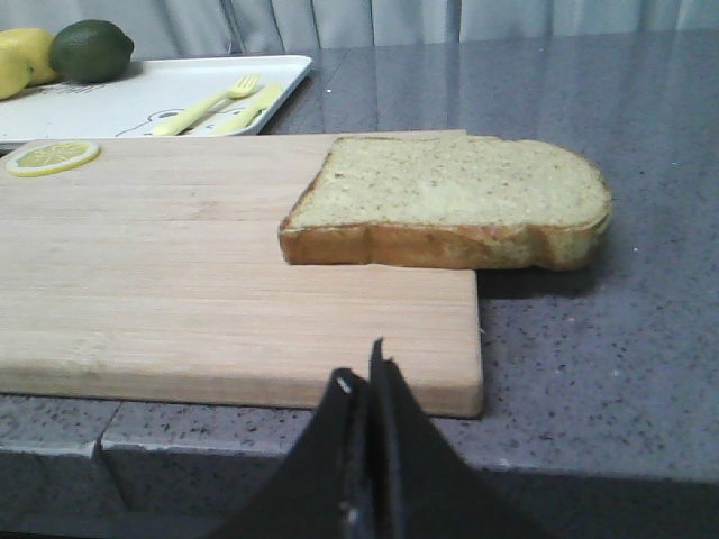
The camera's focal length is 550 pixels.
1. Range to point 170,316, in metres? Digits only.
0.224
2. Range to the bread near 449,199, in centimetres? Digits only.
25.4
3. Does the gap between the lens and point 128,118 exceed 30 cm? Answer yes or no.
Yes
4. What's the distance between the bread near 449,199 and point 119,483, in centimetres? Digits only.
17.5
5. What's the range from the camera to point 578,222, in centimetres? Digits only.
23.1
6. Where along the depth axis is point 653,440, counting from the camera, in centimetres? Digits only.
17.5
